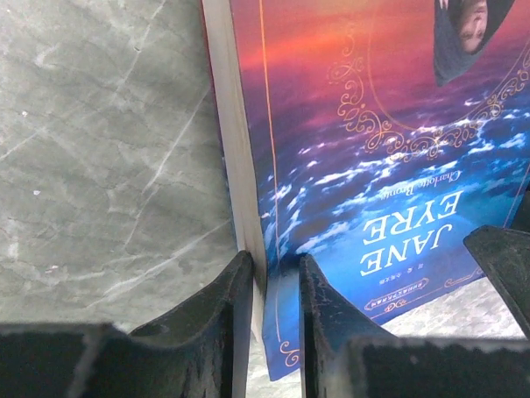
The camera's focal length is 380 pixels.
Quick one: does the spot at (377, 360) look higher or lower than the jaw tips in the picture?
Lower.

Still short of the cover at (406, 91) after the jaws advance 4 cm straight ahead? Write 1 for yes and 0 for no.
0

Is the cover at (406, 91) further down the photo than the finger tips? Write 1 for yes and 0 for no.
0.

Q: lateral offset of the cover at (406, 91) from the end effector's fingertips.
Right by 42 mm.

